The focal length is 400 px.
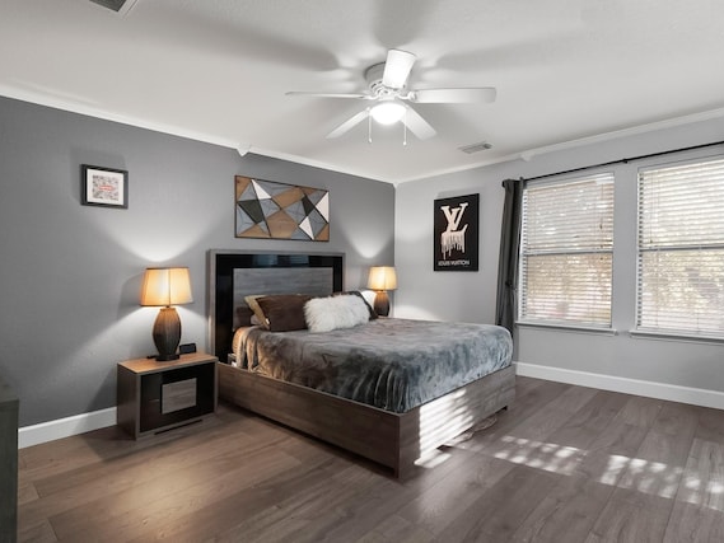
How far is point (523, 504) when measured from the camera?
2111 millimetres

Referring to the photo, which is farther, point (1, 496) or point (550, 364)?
point (550, 364)

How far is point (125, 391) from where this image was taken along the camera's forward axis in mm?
3007

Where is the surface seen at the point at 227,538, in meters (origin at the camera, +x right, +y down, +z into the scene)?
(-0.61, 1.21, 1.81)

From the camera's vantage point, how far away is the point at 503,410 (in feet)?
11.5

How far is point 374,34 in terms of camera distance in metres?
2.18

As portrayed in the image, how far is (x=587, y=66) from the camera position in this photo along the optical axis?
8.46ft

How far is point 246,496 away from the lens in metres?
2.16

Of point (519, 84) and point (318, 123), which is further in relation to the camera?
point (318, 123)

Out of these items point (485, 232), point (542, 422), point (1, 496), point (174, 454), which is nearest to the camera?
point (1, 496)

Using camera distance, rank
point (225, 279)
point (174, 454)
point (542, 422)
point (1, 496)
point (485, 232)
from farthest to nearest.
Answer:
point (485, 232), point (225, 279), point (542, 422), point (174, 454), point (1, 496)

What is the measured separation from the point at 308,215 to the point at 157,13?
2757 millimetres

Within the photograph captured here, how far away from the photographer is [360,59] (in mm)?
2428

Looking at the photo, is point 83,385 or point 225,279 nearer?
point 83,385

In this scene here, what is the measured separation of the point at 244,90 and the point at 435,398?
2512 mm

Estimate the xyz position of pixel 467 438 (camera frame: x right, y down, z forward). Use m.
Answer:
(0.76, 1.20, 2.92)

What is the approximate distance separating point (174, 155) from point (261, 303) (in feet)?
5.00

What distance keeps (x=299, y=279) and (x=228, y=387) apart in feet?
4.55

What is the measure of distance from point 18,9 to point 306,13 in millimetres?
1400

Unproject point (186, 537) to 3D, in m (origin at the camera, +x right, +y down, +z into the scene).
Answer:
(-0.80, 1.21, 1.81)

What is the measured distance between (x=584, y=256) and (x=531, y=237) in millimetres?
598

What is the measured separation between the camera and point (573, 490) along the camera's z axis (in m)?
2.25

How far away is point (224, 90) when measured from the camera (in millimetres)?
2849
